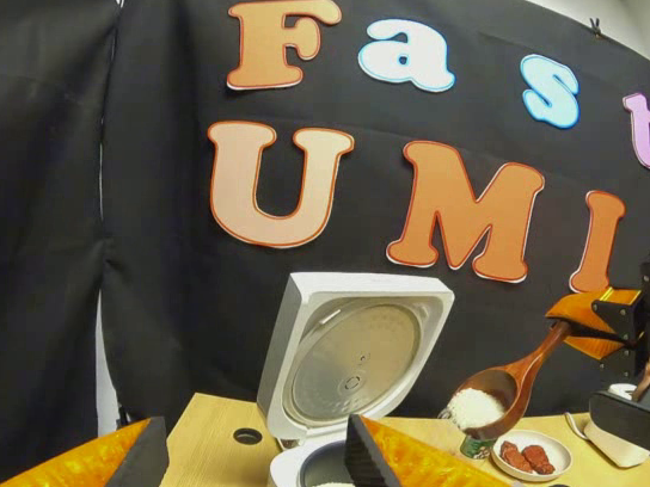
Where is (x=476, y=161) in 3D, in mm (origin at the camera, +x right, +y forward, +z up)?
(355, 820, 215)

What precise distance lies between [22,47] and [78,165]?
1.156ft

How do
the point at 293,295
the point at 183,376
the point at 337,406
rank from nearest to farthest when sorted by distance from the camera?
the point at 293,295, the point at 337,406, the point at 183,376

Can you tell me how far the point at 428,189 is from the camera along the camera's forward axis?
2.684ft

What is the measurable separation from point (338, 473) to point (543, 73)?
1.11 metres

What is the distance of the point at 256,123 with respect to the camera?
2.703ft

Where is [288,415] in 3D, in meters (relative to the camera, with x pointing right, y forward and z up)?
(-0.036, 0.407, -0.230)

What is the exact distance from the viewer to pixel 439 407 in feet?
2.85

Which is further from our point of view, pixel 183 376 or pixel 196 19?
pixel 183 376

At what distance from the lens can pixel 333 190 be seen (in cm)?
82.9

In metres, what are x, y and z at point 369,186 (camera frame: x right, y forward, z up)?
(0.100, 0.825, 0.140)

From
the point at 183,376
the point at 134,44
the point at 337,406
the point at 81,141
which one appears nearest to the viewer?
the point at 337,406

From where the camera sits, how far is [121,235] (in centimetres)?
84.7

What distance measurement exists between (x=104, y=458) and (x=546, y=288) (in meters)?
0.99

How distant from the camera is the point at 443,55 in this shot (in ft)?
2.65

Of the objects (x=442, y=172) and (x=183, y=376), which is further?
(x=183, y=376)

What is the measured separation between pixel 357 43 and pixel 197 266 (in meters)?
0.74

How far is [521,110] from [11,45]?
3.671 feet

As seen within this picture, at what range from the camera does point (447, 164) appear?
2.672 ft

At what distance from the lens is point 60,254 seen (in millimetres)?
680

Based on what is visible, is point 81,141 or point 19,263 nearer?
point 19,263

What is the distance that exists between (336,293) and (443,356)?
62.6 centimetres

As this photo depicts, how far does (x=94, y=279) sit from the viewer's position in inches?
31.74
